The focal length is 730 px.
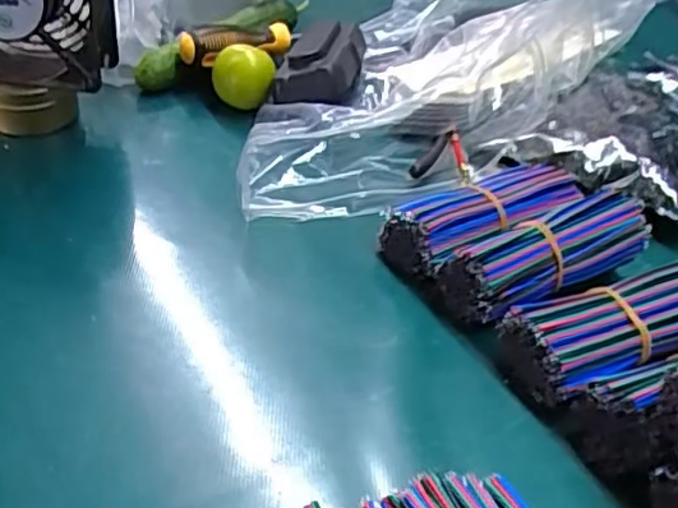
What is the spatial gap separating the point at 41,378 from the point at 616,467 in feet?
0.82

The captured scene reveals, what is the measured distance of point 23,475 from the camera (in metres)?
0.28

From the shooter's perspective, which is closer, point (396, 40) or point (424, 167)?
point (424, 167)

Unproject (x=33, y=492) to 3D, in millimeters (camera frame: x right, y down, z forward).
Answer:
(-122, 95, 273)

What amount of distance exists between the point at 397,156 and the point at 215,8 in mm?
237

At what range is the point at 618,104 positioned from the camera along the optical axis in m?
0.50

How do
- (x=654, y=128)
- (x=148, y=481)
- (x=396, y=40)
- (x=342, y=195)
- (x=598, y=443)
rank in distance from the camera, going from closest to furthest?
(x=148, y=481), (x=598, y=443), (x=342, y=195), (x=654, y=128), (x=396, y=40)

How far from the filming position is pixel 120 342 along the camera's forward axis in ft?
1.11

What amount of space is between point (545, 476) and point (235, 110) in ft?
1.03

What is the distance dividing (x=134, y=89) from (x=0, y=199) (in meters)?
0.14

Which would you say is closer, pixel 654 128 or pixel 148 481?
pixel 148 481

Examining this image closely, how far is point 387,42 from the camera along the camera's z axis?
58.5 centimetres

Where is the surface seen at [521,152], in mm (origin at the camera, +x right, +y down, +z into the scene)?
(107, -60, 471)

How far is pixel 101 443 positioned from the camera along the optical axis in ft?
0.96

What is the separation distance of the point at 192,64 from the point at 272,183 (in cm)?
12.4

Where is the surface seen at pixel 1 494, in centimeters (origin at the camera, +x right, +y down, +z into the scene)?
(-13.4, 9.6, 27.0)

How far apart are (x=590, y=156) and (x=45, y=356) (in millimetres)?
326

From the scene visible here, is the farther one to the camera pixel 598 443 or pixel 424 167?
pixel 424 167

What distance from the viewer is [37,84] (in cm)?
45.4

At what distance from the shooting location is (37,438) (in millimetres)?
293

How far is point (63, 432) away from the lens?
0.975ft

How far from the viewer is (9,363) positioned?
32.4 cm

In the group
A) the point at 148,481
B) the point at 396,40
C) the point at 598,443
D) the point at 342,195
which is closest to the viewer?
the point at 148,481
